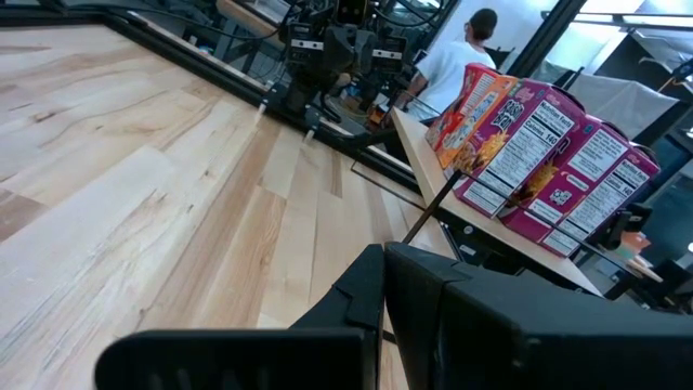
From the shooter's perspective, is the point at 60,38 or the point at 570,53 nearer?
the point at 60,38

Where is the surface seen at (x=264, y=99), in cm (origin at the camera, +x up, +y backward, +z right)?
(18.8, -66.4, -16.2)

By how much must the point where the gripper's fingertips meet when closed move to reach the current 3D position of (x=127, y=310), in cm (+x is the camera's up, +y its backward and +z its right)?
(-5.3, -11.5, -15.4)

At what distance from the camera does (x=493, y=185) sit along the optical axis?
0.34 m

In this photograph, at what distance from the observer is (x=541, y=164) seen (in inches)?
13.11

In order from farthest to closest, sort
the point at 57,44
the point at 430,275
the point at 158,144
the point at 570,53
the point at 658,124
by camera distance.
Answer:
the point at 570,53 > the point at 658,124 > the point at 57,44 > the point at 158,144 > the point at 430,275

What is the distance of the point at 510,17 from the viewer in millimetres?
3299

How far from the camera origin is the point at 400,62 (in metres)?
0.55

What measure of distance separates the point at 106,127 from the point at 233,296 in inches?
9.15

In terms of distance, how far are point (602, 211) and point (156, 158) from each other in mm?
462

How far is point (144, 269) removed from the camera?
255 millimetres

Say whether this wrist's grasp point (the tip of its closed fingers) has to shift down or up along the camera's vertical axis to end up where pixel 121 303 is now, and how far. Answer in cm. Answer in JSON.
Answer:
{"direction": "down", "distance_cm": 4.9}

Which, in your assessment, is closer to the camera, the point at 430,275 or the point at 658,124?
the point at 430,275

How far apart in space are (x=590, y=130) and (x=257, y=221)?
1.107 ft

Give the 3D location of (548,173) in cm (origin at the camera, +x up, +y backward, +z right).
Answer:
(2.4, -34.0, 19.3)

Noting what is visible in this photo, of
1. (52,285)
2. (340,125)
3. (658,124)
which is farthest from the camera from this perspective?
(658,124)

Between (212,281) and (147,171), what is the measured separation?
0.14 m

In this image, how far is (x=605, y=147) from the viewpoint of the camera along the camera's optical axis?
32.6 centimetres

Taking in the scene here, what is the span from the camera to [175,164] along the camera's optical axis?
376mm

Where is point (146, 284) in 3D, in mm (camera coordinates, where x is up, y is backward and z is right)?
(-61, -246, -144)

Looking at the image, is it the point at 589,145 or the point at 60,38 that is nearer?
the point at 589,145

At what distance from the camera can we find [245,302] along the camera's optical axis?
28.0cm

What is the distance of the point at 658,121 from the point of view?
6.598 ft

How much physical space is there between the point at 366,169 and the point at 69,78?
49.1 cm

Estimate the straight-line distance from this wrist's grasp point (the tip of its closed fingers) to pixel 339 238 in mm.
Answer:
332

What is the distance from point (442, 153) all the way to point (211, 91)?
15.74 inches

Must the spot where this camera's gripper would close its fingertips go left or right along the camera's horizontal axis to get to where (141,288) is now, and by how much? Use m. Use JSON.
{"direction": "left", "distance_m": 0.155}
